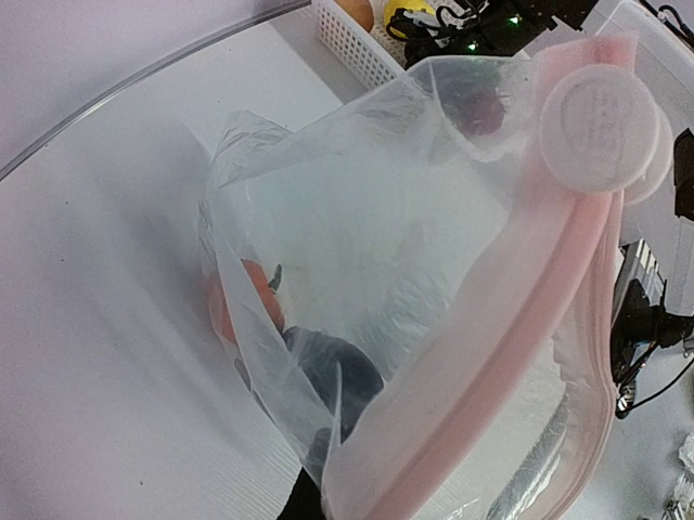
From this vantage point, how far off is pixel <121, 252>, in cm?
33.5 cm
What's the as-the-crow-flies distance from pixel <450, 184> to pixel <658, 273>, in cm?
58.7 cm
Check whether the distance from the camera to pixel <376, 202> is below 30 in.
yep
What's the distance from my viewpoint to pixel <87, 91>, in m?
0.355 m
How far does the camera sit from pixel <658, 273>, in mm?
569 mm
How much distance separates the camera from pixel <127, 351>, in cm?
31.3 cm
